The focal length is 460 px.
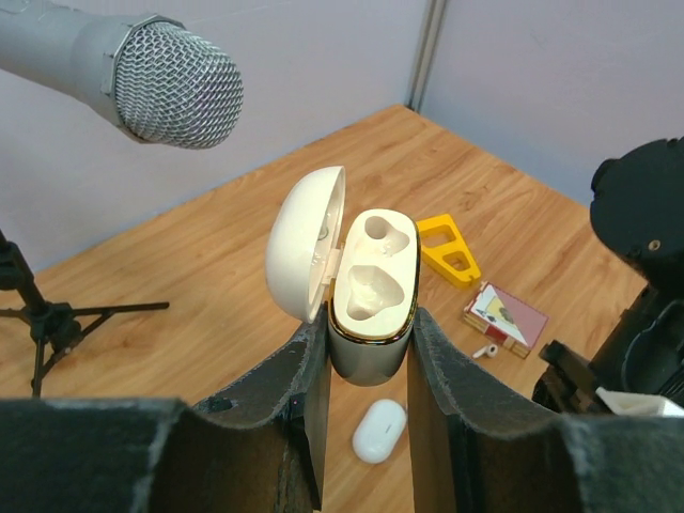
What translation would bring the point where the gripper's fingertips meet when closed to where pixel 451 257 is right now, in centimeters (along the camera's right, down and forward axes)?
(14.6, -1.8, 49.5)

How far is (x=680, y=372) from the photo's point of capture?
0.212 m

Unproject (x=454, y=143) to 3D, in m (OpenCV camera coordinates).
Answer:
(0.216, -0.215, 0.871)

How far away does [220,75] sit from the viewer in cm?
18.0

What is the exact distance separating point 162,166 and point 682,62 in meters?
0.745

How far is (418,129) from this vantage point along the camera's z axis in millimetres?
888

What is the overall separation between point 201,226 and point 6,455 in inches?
25.11

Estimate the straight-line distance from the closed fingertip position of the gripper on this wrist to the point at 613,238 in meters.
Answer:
0.119

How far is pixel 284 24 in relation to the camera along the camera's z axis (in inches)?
24.84

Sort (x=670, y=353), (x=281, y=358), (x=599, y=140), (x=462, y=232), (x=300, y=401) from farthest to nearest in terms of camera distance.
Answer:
(x=599, y=140) → (x=462, y=232) → (x=670, y=353) → (x=281, y=358) → (x=300, y=401)

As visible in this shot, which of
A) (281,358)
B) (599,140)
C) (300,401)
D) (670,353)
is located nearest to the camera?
(300,401)

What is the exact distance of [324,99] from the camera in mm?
776

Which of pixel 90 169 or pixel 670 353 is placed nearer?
pixel 670 353

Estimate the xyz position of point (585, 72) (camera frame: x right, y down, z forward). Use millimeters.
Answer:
(400, -304, 730)

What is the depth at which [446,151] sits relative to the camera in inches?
33.35

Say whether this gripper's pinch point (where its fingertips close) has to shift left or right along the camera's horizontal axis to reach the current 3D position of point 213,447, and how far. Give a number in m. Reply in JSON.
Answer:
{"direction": "left", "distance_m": 0.021}

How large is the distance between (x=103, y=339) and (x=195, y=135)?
410 mm

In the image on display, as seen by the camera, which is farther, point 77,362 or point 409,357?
point 77,362

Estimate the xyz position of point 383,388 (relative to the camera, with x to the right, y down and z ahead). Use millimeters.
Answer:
(46, 145, 503)

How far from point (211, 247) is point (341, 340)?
0.536 meters

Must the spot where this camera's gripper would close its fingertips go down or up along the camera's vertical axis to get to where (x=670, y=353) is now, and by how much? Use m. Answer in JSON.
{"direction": "down", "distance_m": 0.029}

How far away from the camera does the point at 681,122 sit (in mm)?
669

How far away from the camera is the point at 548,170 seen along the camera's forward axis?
0.852 m

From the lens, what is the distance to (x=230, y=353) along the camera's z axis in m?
0.516

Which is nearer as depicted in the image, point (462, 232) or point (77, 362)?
point (77, 362)

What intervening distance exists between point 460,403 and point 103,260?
0.599 metres
